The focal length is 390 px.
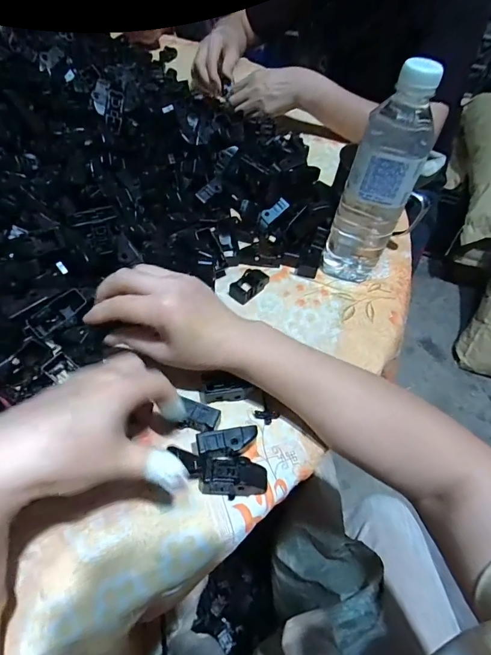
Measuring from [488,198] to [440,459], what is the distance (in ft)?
4.663

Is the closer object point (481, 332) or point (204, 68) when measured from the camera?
point (204, 68)

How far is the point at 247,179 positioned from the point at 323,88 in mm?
245

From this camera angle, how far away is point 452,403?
52.96 inches

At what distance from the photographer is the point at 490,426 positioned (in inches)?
51.41

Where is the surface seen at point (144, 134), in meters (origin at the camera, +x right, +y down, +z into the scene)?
(-0.121, -0.231, 0.468)

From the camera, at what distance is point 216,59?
2.242 feet

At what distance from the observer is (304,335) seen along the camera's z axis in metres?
0.401

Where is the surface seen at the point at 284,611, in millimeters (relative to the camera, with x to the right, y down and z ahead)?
(67, 490, 676)

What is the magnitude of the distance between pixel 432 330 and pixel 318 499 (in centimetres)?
118.8

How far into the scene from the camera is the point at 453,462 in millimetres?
294

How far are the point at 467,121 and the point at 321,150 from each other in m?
1.652

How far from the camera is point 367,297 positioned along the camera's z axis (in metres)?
0.443

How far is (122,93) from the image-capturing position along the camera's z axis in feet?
1.563

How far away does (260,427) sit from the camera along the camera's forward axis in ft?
1.100

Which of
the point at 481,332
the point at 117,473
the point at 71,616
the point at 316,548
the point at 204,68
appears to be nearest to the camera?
the point at 117,473

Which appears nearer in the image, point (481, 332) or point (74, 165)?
point (74, 165)

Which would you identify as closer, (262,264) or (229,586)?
(262,264)

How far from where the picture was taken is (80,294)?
0.352 metres

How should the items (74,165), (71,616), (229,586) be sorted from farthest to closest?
(229,586), (74,165), (71,616)

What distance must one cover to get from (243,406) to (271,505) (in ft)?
0.275

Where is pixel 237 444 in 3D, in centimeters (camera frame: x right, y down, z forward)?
(-0.6, 9.1, 30.3)

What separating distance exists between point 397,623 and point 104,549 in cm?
40.5
